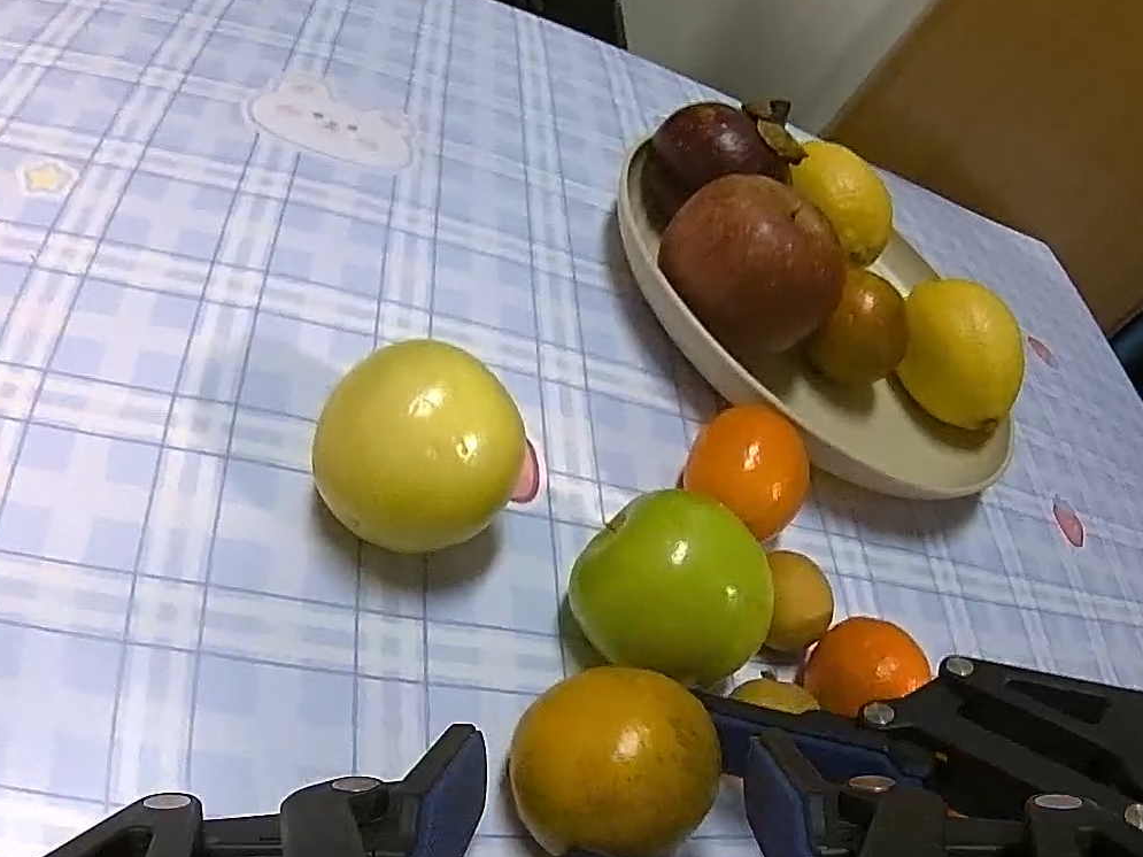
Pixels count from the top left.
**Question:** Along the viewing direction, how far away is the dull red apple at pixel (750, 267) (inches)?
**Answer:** Maybe 9.7 in.

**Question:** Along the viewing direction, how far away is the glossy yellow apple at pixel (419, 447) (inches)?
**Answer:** Maybe 6.5 in.

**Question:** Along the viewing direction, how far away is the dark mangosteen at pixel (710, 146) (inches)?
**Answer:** Maybe 11.2 in.

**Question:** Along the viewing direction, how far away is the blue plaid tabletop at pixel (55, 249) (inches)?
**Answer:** Maybe 7.3 in.

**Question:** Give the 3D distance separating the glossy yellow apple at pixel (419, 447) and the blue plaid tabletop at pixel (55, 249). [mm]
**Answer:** About 126 mm apart.

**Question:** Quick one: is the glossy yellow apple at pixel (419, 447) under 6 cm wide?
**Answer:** yes

